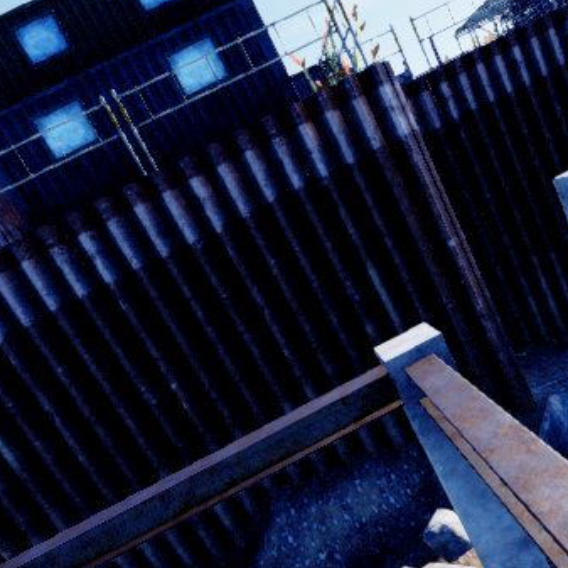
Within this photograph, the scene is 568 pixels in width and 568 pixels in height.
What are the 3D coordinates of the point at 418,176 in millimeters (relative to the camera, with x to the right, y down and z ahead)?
(2404, -1855, 9381)

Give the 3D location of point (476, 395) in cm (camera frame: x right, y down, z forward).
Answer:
(140, 81, 369)

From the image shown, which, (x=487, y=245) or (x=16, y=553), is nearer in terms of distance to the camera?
(x=16, y=553)

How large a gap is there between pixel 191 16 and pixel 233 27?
2891mm

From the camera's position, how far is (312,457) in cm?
986

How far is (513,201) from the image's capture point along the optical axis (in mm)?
13395

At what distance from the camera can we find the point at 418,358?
4937mm

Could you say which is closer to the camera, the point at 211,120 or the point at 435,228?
the point at 435,228

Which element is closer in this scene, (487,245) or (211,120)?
(211,120)

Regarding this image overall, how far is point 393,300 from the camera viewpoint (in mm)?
9662

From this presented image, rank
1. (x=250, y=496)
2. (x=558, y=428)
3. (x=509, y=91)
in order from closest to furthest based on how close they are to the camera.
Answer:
(x=558, y=428)
(x=250, y=496)
(x=509, y=91)

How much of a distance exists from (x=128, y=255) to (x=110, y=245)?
1.26 ft

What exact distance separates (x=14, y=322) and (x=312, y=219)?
524 cm

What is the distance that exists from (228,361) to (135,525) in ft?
14.6

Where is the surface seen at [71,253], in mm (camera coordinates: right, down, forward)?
(-3380, -436, 9610)

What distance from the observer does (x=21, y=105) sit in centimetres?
1170

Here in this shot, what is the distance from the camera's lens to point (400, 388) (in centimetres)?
496

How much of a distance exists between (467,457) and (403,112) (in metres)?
7.19

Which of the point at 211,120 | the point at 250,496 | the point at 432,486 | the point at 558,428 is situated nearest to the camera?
the point at 558,428

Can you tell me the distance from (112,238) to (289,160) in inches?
125

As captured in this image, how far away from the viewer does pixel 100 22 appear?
45.9 ft

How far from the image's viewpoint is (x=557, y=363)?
41.2 feet

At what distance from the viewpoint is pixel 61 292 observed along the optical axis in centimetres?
968
